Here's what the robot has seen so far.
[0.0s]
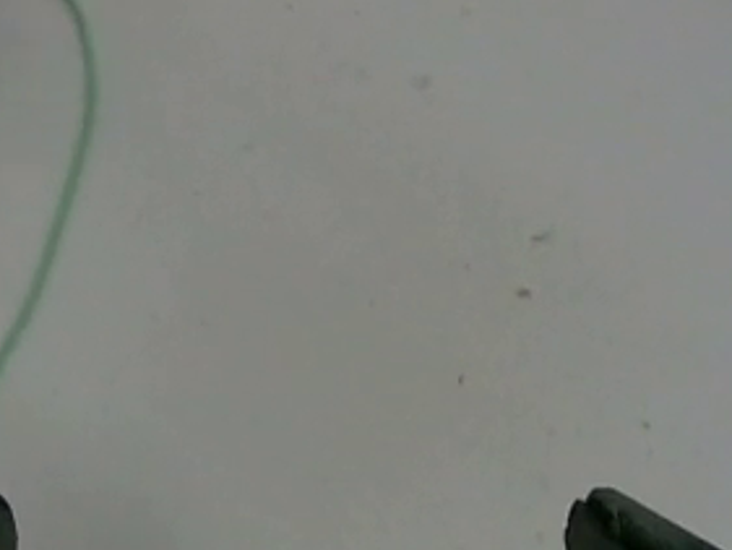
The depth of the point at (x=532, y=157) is 17.2 in.
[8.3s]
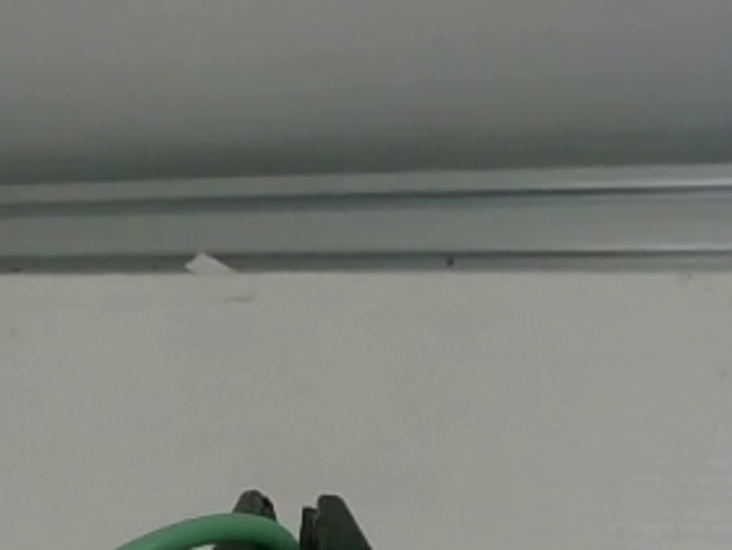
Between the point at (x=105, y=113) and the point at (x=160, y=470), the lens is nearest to the point at (x=160, y=470).
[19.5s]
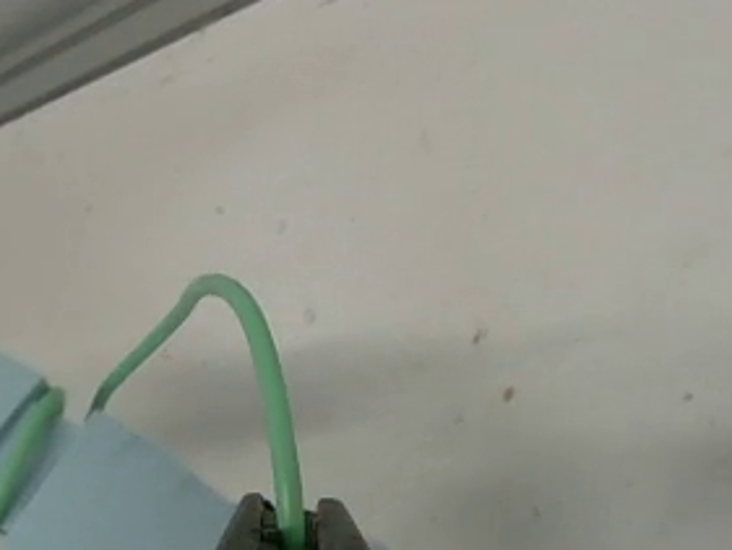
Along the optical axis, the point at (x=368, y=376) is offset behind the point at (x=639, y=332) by 2.8 in.
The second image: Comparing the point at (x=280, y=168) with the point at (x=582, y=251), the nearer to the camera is the point at (x=582, y=251).
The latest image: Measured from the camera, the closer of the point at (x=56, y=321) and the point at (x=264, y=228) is the point at (x=264, y=228).
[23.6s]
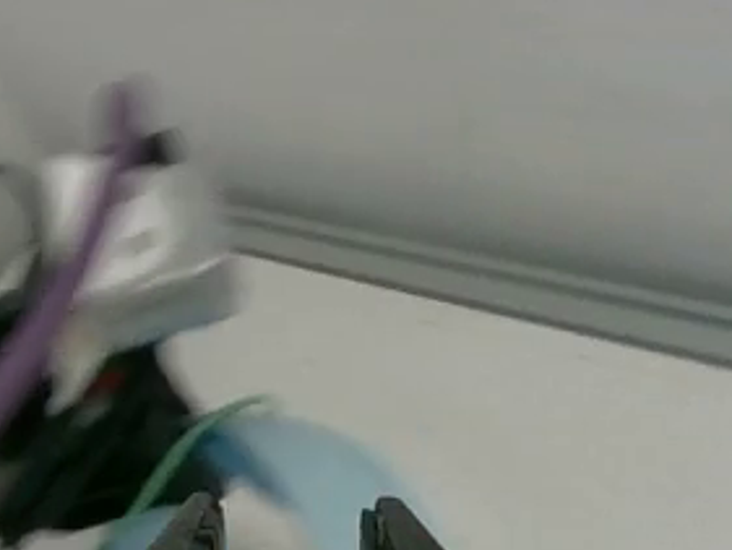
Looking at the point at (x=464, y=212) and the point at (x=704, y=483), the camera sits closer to the point at (x=704, y=483).
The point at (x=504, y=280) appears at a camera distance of 29.0 in.
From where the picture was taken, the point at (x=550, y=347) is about 26.2 in away.
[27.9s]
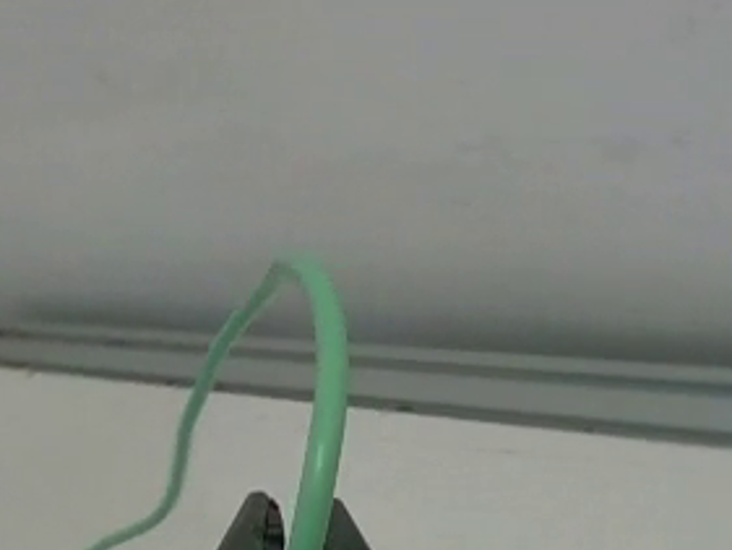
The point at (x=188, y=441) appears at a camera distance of 25.1 in.
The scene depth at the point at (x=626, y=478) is 20.2 in.
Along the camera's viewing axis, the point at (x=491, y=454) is 21.8 in out.
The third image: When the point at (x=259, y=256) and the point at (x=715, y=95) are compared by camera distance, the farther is the point at (x=259, y=256).
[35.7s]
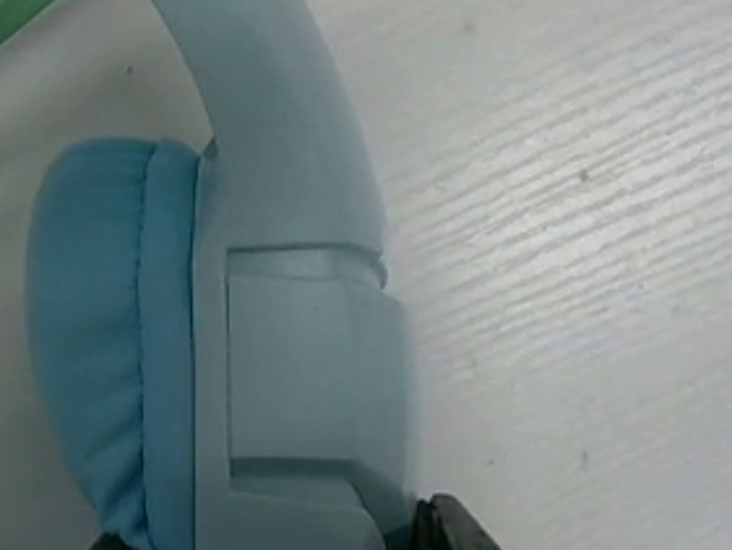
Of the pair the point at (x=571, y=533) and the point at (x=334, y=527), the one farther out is the point at (x=571, y=533).
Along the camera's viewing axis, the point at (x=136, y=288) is 4.7 in out.
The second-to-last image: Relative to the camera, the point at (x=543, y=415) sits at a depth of 22.5 in.
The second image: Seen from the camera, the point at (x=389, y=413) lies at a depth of 14.7 in.
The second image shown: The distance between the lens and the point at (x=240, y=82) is 16.8 in.
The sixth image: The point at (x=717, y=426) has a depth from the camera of 8.3 in.
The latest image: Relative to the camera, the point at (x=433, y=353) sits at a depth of 8.2 in.
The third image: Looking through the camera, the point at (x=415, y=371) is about 16.7 in away.
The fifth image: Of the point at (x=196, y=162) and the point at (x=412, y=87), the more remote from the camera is the point at (x=196, y=162).
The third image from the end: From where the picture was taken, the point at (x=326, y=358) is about 27.8 in away.
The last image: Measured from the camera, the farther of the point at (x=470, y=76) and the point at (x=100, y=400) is the point at (x=470, y=76).
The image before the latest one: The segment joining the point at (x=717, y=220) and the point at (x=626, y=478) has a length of 5.2 in.
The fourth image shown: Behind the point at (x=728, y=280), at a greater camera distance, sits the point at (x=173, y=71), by 5.6 in.
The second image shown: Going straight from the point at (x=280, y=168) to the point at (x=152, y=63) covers 3.0 in.
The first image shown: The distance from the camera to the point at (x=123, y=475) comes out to 14.0 in.
